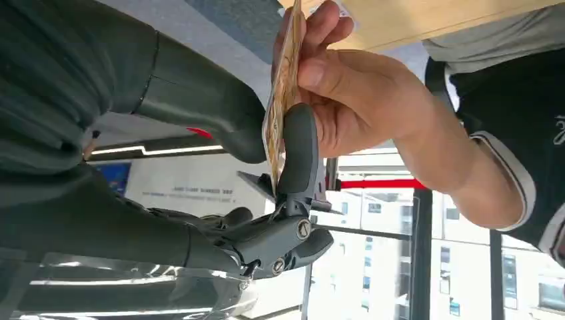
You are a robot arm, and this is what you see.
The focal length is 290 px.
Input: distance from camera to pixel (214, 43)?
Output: ~1.96 m
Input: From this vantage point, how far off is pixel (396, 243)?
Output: ~3.62 m
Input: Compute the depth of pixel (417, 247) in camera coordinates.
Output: ~3.01 m
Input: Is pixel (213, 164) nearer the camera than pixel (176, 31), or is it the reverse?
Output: pixel (176, 31)
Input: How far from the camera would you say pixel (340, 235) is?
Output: ~4.00 m
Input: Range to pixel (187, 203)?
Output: ~4.02 m
